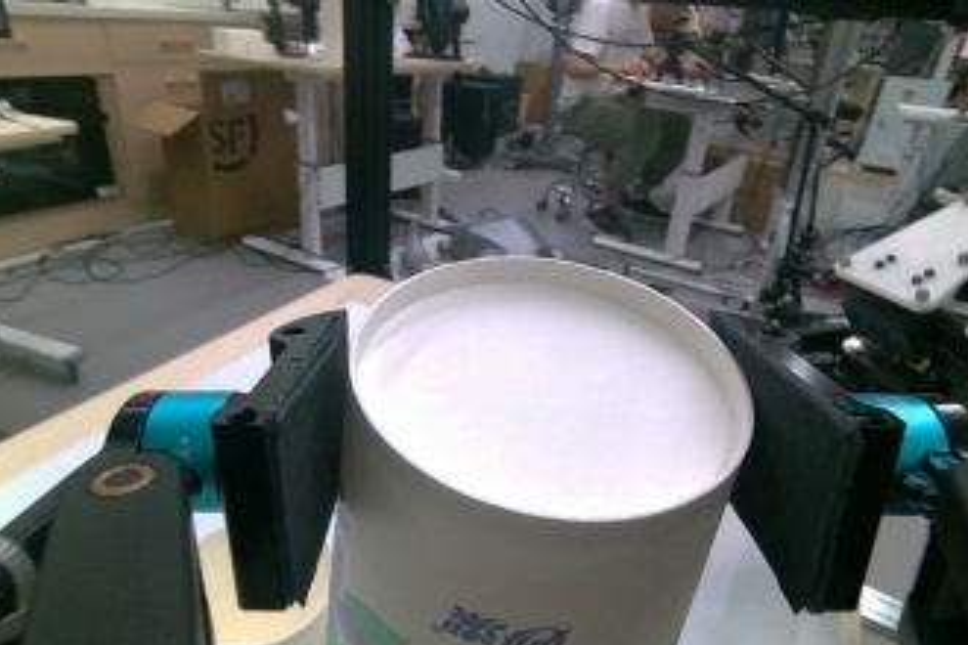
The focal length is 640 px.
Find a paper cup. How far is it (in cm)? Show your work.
Location: (550, 423)
Endpoints: (343, 472), (720, 509)
Apparent size = √((720 - 343)² + (509 - 472)²) = 379 px
Physical size ≈ 5.0 cm
Depth = focal length × physical size / apparent size = 640 × 5.0 / 379 = 8.4 cm
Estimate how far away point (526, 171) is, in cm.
403.2
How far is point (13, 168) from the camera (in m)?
2.281
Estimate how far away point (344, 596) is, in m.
0.096
